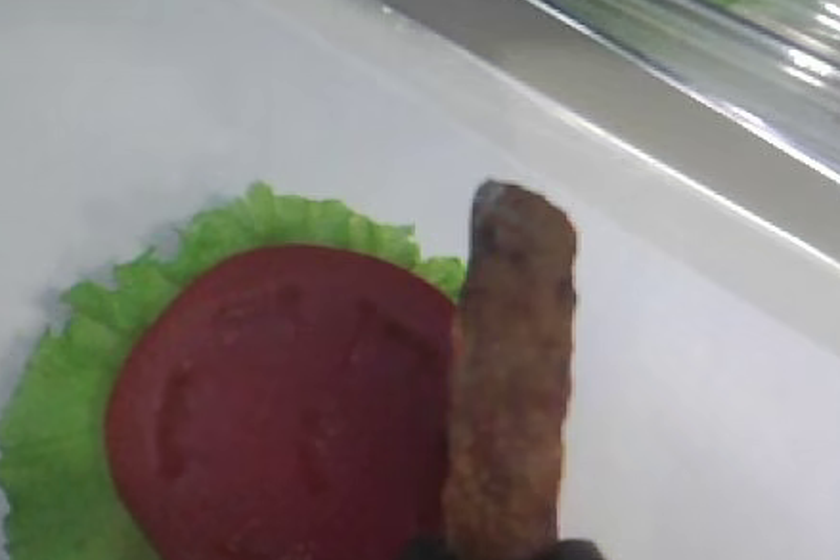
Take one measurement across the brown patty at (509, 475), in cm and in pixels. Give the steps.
Physical size ≈ 1.4 cm
Opposite edges: (451, 472), (559, 479)
Apparent size = √((559 − 451)² + (479 − 472)²) = 108 px
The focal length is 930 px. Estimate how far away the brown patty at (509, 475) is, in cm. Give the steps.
Depth = focal length × physical size / apparent size = 930 × 1.4 / 108 = 12.1 cm
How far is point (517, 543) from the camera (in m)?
0.117
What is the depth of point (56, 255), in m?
0.219
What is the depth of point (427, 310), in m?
0.208
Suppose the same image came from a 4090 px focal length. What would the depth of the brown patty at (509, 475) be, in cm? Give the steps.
Depth = focal length × physical size / apparent size = 4090 × 1.4 / 108 = 53.0 cm
